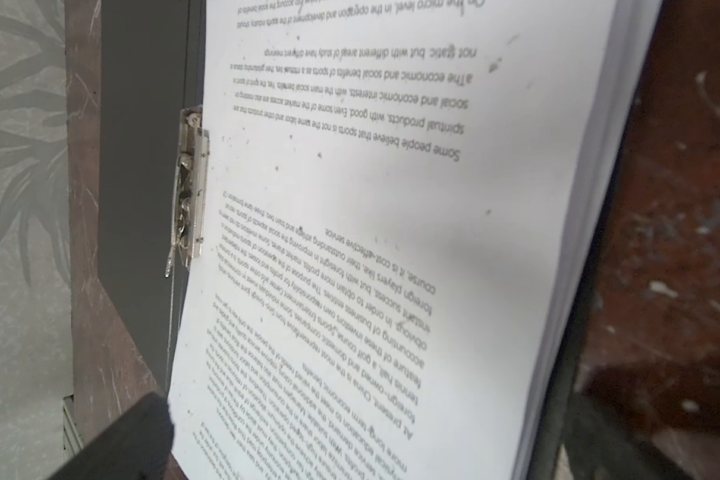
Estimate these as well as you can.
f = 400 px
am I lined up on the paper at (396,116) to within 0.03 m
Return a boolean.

false

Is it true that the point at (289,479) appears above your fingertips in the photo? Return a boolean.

false

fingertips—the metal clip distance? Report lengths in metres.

0.196 m

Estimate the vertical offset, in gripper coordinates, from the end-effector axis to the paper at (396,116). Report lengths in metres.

up 0.048 m

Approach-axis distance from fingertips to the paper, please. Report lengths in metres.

0.061 m

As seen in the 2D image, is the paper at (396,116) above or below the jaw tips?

above

